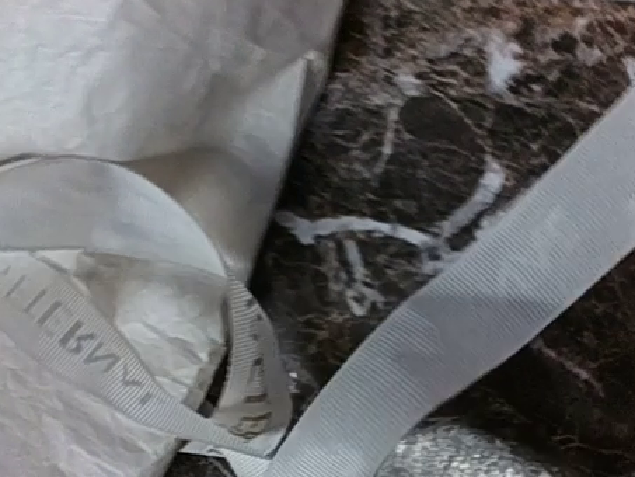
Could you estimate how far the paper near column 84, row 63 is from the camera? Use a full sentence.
The distance between the lens and the paper near column 84, row 63 is 8.9 centimetres.
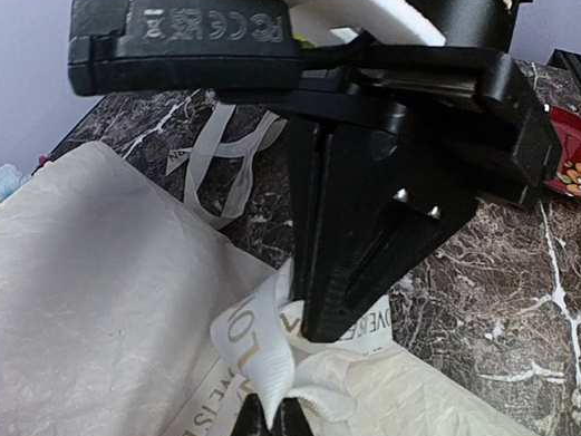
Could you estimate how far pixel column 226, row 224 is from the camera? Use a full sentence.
The distance between the lens and pixel column 226, row 224 is 33.5 centimetres.
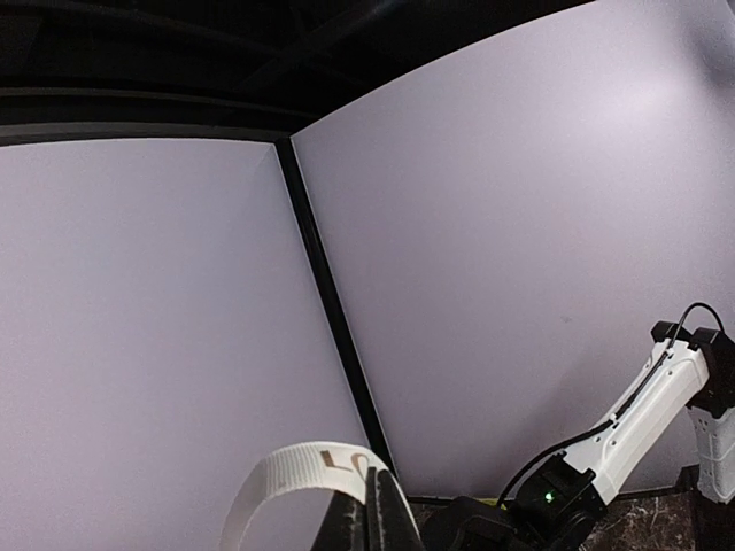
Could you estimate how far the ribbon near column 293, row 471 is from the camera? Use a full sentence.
The distance between the lens and the ribbon near column 293, row 471 is 7.4 centimetres.
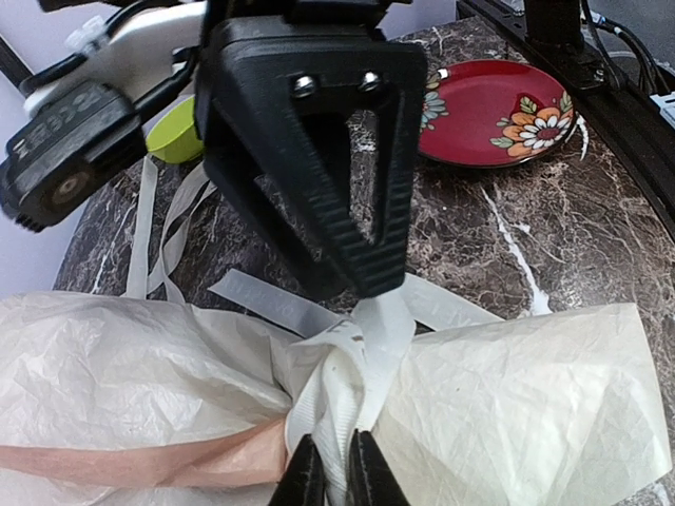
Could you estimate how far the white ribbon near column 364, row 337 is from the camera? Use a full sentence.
The distance between the lens and the white ribbon near column 364, row 337 is 11.9 centimetres.
